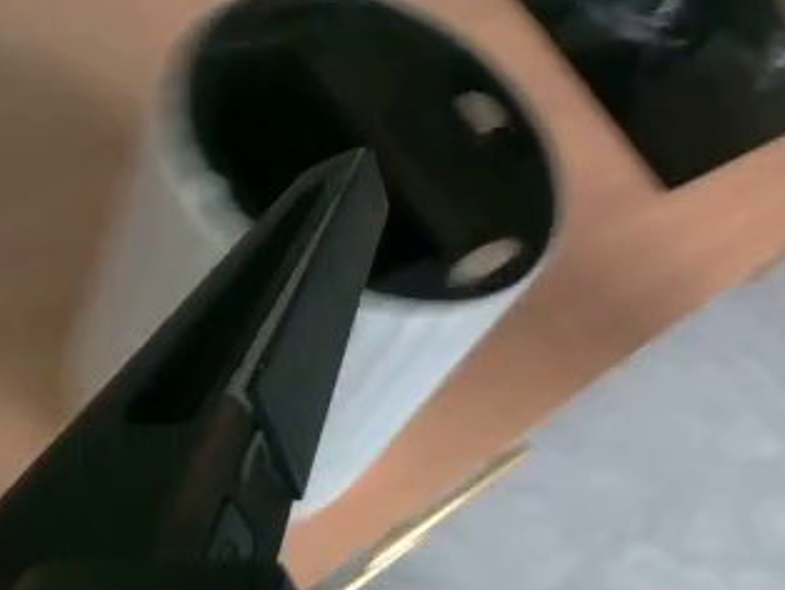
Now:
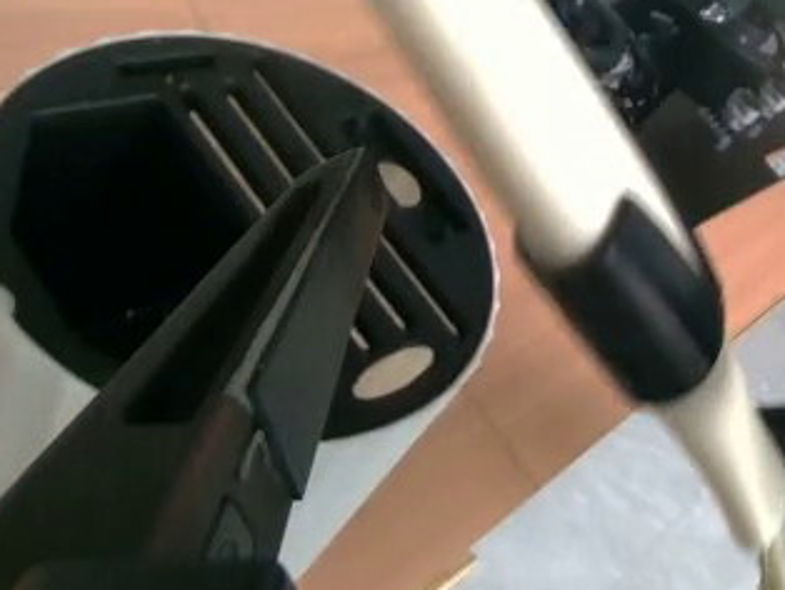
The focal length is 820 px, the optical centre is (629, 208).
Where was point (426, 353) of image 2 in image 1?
[514, 244]
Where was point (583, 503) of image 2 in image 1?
[622, 424]
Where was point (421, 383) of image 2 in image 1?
[499, 271]
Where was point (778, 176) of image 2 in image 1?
out of view
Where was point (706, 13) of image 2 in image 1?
out of view
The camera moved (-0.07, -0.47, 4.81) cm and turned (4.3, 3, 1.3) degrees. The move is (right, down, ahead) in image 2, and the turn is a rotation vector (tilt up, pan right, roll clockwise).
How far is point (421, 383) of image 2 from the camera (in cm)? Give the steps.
Match in image 1: (499, 271)
Lens distortion: small
Corrected for the turn = (499, 271) rotated by (-4.3, -3, -1.3) degrees = (455, 338)
Parallax in y = 338 − 383 = -45 px
Pixels from centre = 338 − 208 = 130 px
Depth = (focal length × move down − pixels from centre × move ahead) ÷ parallax = (820 × (-0.47) − 130 × 4.81) ÷ (-45) = (-385.4 − 625.3) ÷ (-45) = -1010.7 ÷ (-45) = 22.5 cm
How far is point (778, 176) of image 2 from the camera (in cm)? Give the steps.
Match in image 1: out of view, so can't triangulate
Estimated depth ≈ 82.9 cm
